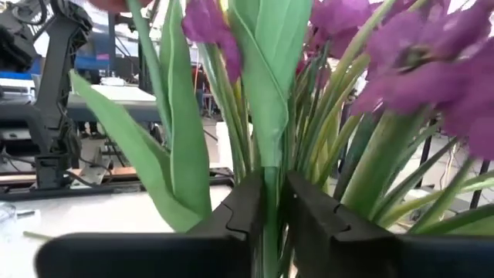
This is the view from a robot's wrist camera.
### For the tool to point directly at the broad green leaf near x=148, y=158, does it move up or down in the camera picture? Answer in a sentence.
Pointing the TCP at the broad green leaf near x=148, y=158 means moving it in the image up.

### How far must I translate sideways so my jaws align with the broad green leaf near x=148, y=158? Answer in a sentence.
Centering the tool tip on the broad green leaf near x=148, y=158 calls for a sideways translation of 5.3 centimetres to the left.

